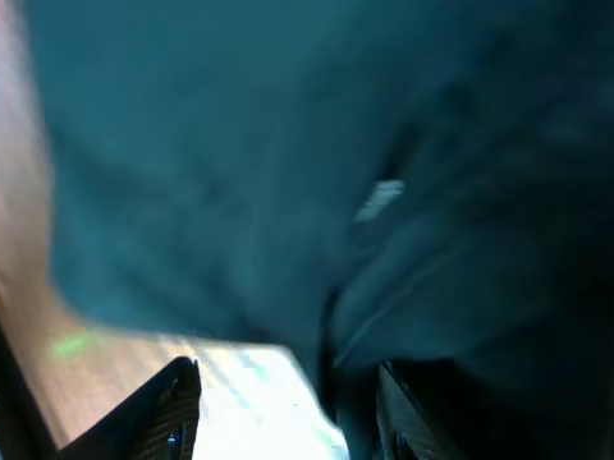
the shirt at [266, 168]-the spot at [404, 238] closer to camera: the spot at [404, 238]
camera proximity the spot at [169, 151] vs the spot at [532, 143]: the spot at [532, 143]
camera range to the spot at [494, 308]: 95 mm
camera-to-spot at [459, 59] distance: 92 mm
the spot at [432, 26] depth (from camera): 95 mm
